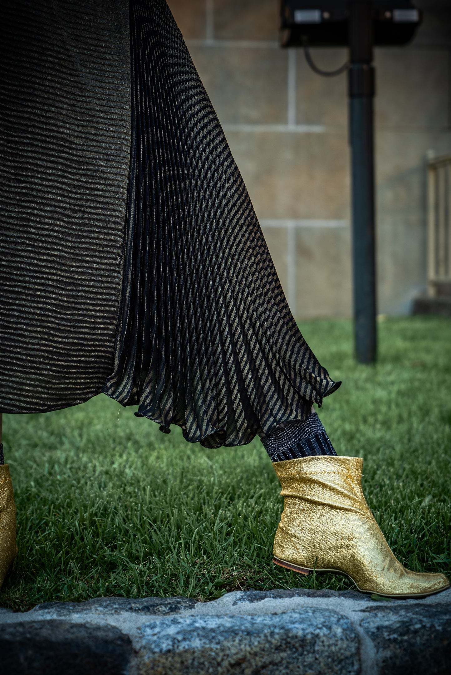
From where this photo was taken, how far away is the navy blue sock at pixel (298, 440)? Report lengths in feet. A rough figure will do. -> 4 ft
